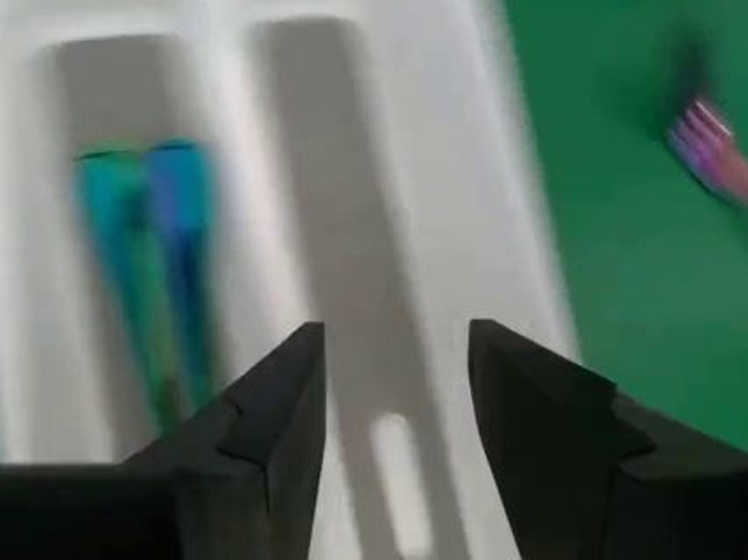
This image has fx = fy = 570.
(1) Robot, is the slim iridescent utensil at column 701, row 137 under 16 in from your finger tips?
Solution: yep
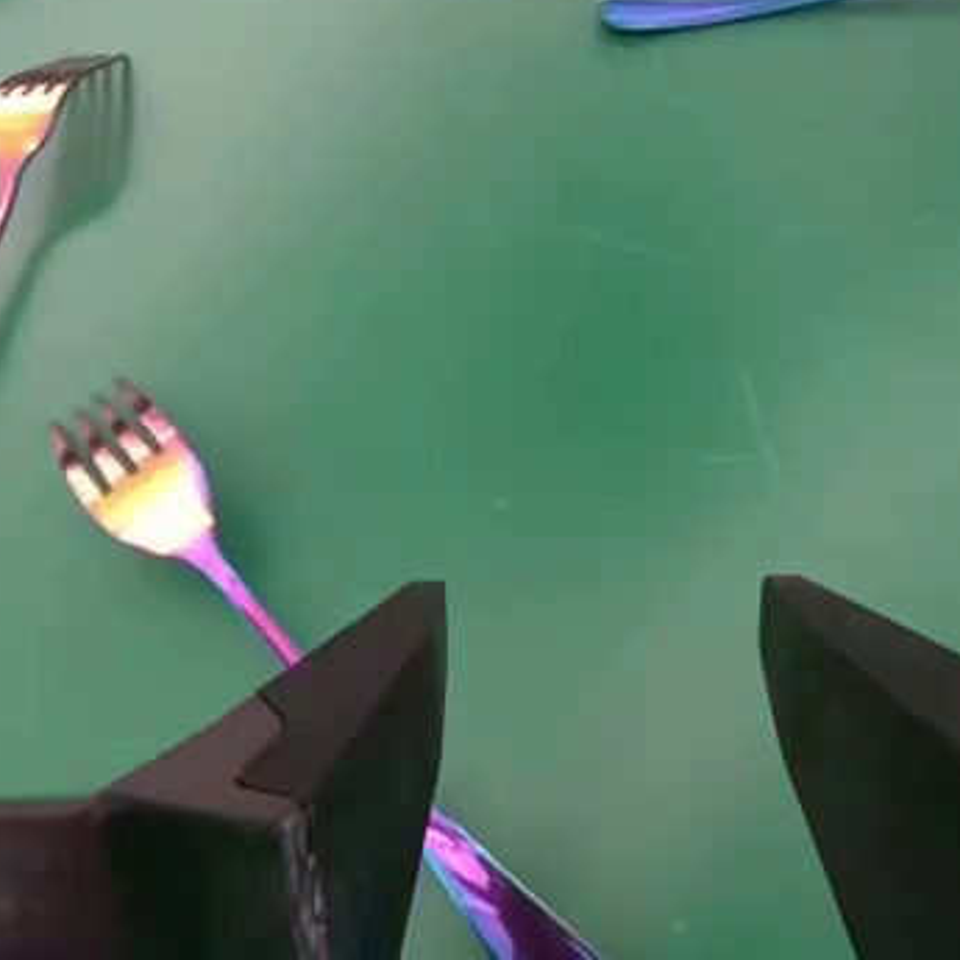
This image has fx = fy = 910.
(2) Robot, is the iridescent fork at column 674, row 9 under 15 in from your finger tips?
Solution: yep
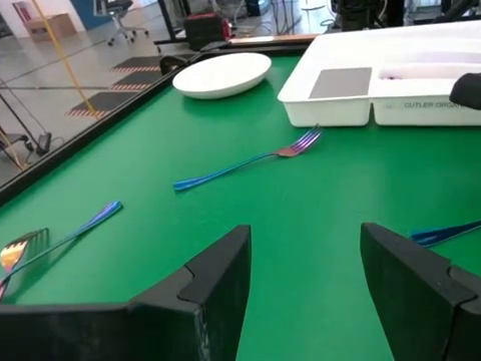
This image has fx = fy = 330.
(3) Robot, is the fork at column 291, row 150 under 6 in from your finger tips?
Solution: nope
